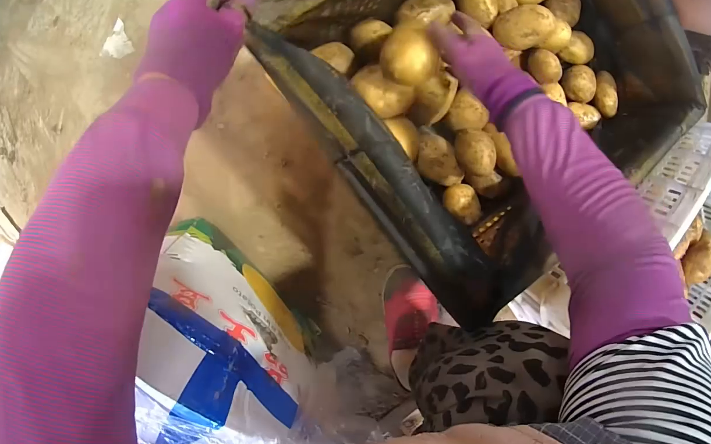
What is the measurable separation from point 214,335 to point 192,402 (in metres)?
0.08

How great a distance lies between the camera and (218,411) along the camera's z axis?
0.724 feet

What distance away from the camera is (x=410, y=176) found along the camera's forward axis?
0.32m

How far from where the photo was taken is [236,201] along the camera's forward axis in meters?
0.54

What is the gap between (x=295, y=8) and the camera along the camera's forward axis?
286 mm

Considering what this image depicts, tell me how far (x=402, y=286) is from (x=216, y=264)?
303mm

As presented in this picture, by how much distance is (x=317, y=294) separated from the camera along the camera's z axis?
1.927ft

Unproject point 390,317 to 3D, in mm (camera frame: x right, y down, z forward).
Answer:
(59, 157, 576)

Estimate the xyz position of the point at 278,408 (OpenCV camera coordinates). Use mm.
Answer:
(-72, 173, 297)

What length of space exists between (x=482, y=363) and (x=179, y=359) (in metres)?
0.26

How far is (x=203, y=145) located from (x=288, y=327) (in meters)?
0.31

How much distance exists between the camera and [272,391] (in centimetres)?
30.3

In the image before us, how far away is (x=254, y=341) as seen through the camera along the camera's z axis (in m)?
0.33

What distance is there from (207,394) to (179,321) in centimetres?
7.2

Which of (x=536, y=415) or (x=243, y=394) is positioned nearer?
(x=536, y=415)

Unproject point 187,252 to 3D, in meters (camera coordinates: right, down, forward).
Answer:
(-0.192, 0.030, 0.378)

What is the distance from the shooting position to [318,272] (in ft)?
1.90

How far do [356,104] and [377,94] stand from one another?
128 mm

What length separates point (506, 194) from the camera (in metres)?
0.51
